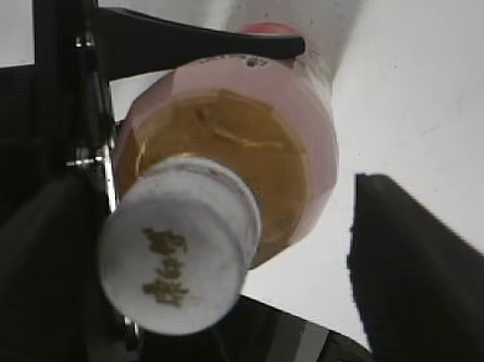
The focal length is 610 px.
the bottle @ (234, 142) up/down offset (gripper frame): 0.2 inches up
gripper advance to level with the bottle @ (234, 142): 0.9 inches
